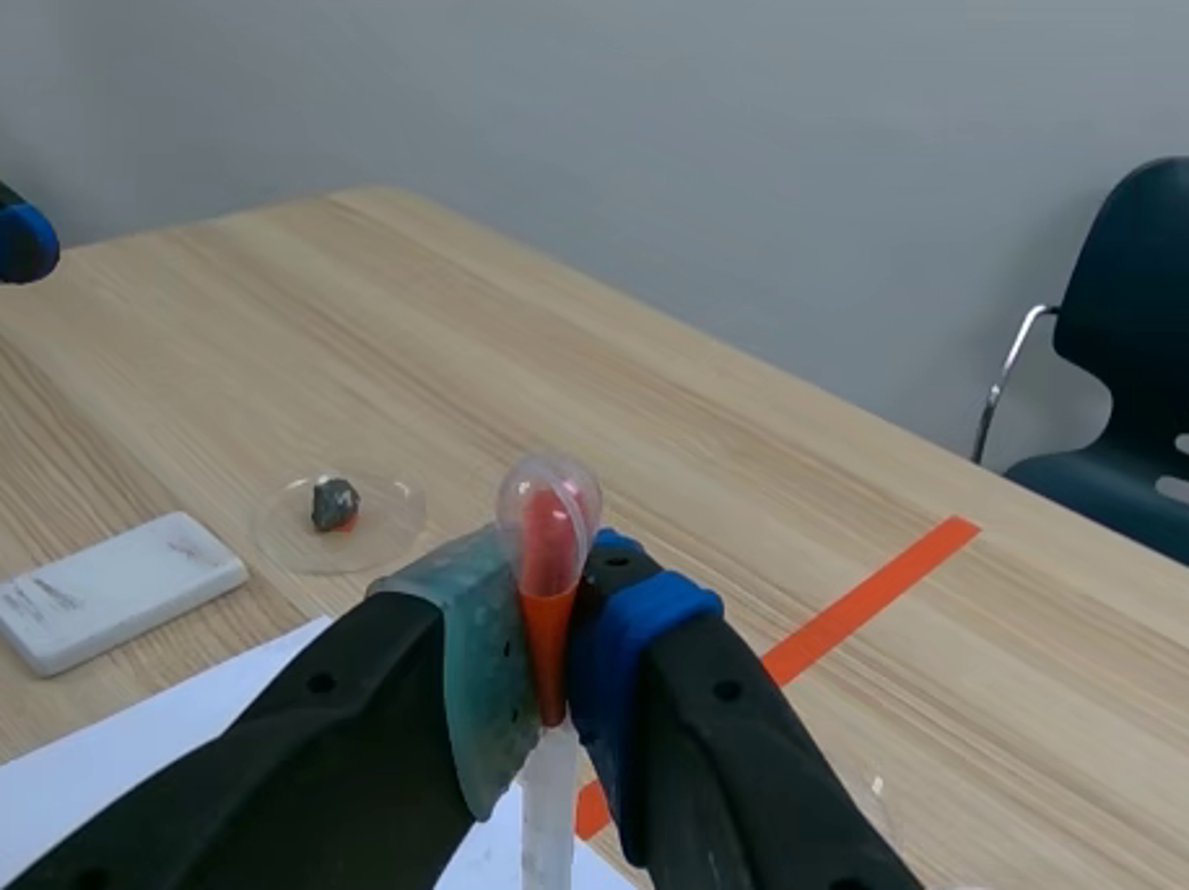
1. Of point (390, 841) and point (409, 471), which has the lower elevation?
It's point (409, 471).
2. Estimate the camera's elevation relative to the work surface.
It's 34.4 cm up.
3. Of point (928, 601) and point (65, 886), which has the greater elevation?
Point (65, 886) is higher.
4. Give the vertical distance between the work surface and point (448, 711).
Its height is 26.9 cm.
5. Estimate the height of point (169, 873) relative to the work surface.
It's 28.6 cm up.
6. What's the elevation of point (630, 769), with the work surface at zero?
It's 26.3 cm up.
